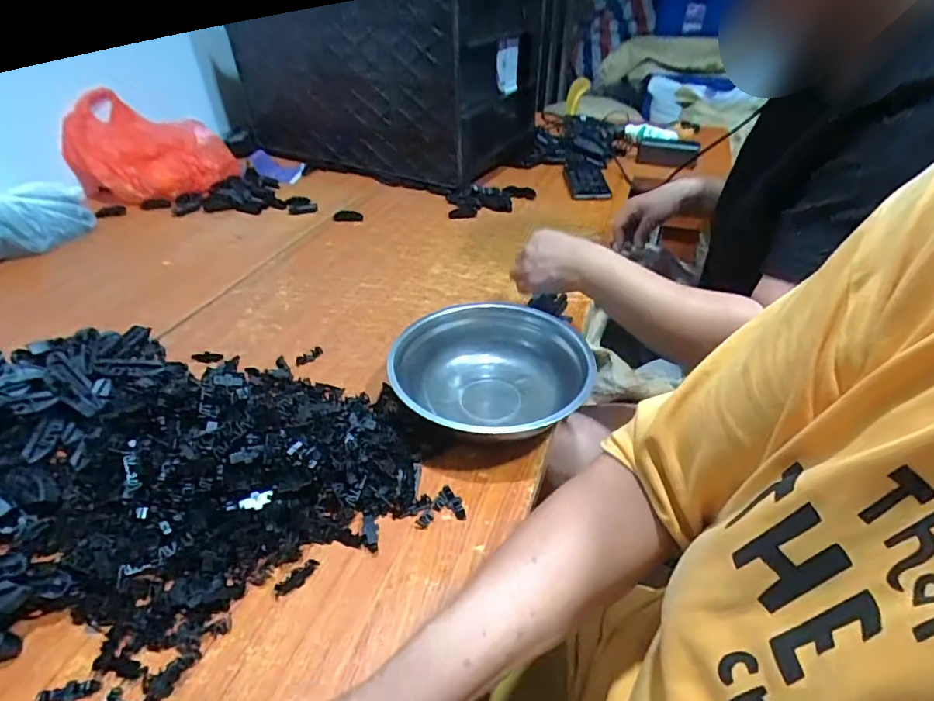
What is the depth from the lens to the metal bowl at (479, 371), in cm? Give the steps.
Edges: (386, 371), (596, 371)
Physical span across the line of sight ≈ 22.0 cm
Apparent span = 596 − 386 = 210 px
Focal length ≈ 520 px
Distance from the camera = focal length × physical span ÷ apparent span = 520 × 22.0 ÷ 210 = 54.5 cm
